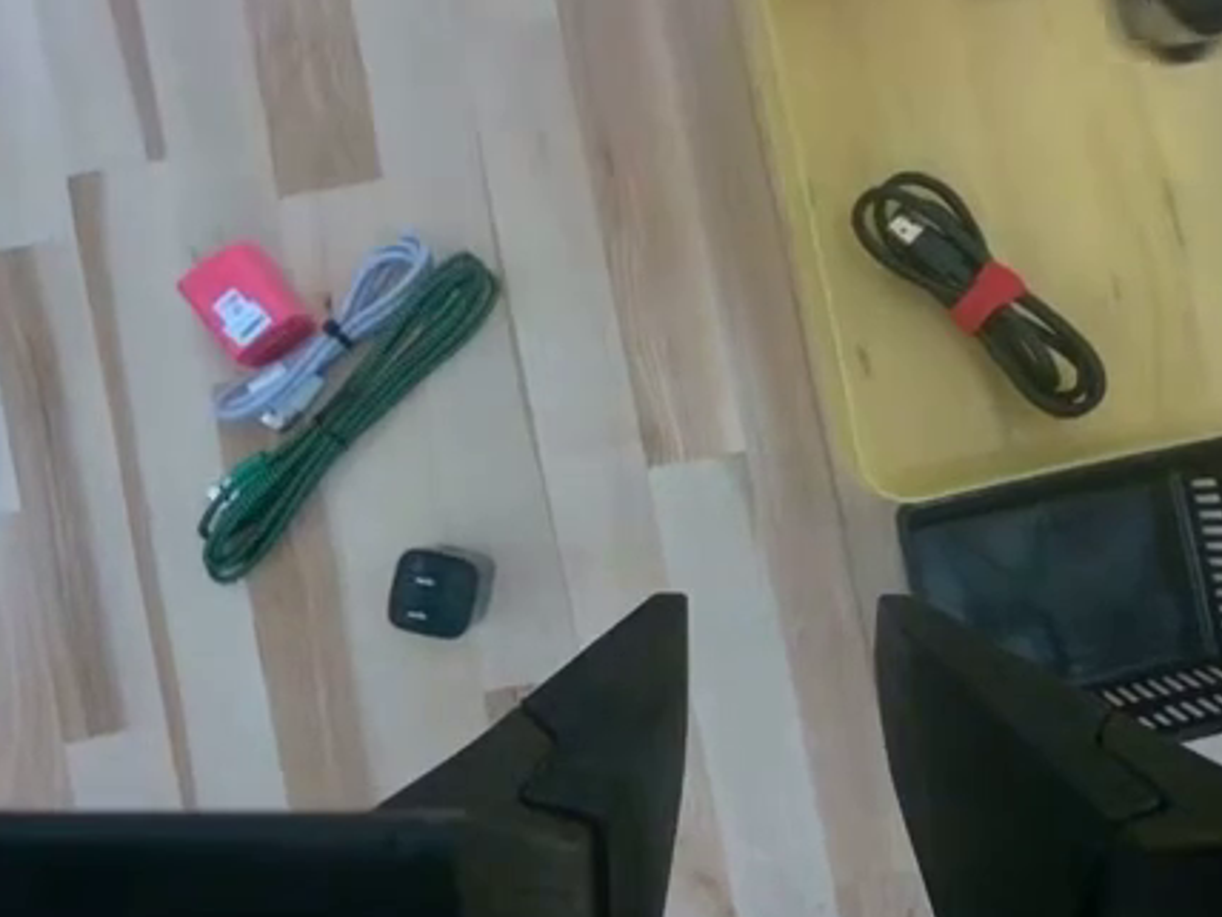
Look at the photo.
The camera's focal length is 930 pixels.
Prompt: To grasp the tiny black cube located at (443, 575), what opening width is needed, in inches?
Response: 1.4 in

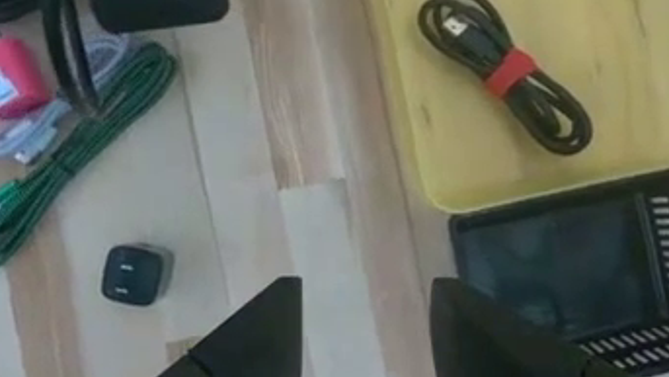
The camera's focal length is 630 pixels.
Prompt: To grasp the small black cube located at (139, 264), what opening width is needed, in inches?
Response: 1.4 in

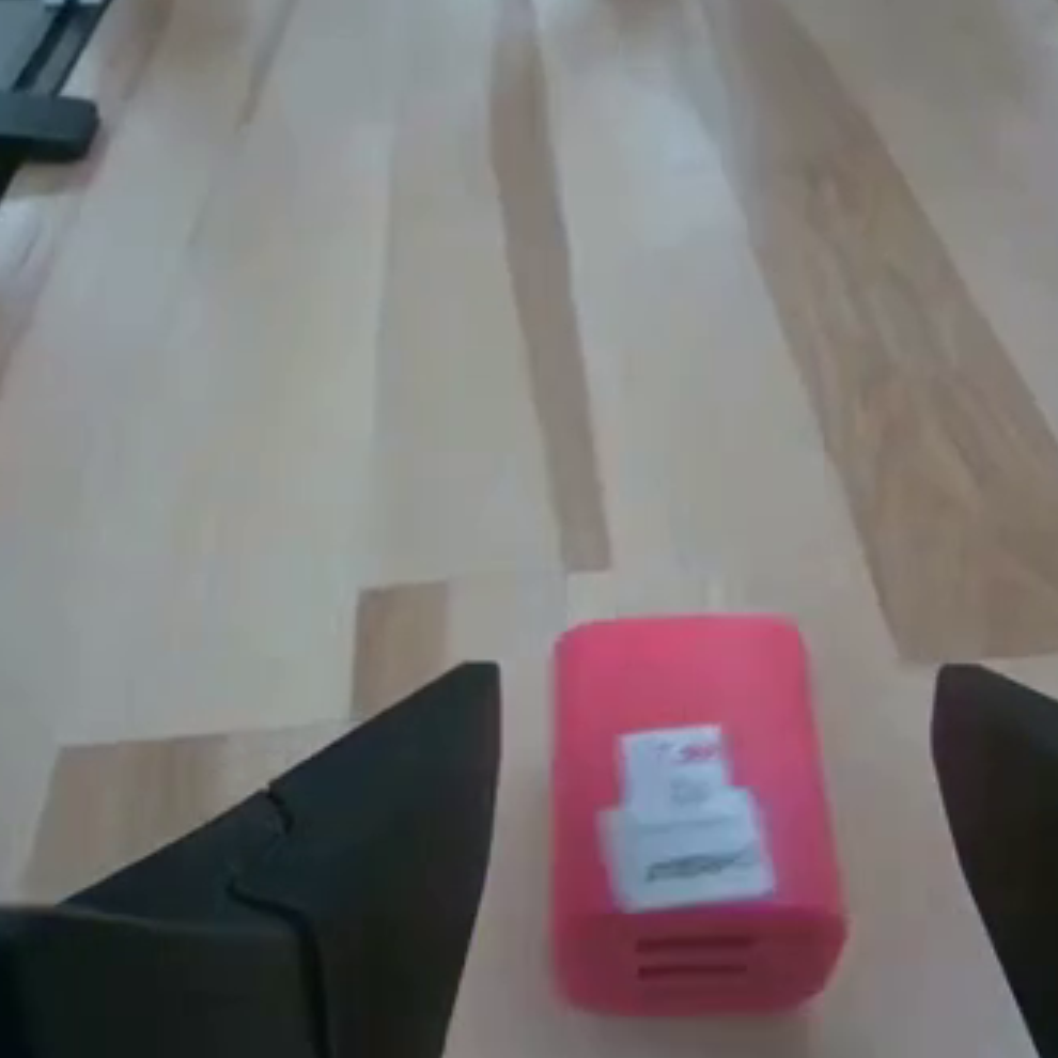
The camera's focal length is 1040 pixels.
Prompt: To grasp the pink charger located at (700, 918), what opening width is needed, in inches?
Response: 1.2 in

